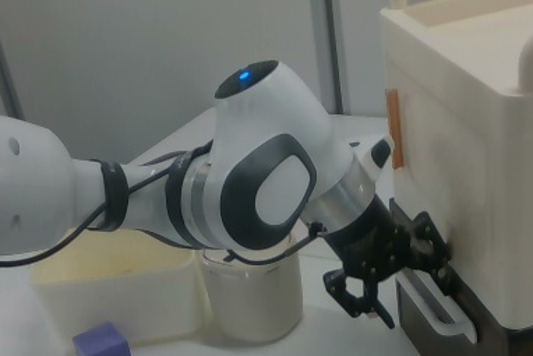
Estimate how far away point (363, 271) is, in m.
0.942
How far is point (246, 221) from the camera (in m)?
0.764
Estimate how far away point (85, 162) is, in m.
0.781
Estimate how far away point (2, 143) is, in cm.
60.8
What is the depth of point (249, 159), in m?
0.766
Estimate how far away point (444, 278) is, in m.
0.970
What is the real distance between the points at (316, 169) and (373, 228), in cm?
10.1
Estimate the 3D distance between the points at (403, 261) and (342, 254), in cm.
7.5
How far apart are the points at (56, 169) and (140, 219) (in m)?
0.196
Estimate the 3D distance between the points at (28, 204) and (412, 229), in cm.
44.3
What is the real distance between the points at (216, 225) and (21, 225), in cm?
19.7
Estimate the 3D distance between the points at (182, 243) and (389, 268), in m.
0.237
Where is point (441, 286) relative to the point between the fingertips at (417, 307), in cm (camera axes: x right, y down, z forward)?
2.4, -2.4, -2.7
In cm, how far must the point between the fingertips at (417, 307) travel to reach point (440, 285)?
4.4
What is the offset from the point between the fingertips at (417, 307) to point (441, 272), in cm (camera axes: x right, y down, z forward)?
2.3, -4.0, -3.4
